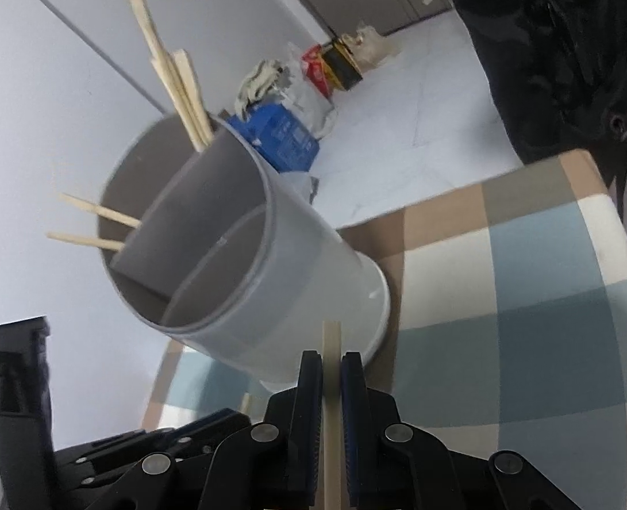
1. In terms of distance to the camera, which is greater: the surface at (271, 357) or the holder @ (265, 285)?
surface at (271, 357)
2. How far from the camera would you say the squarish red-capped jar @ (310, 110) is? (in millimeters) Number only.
Not in view.
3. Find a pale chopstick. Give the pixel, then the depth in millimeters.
(331, 446), 110 mm
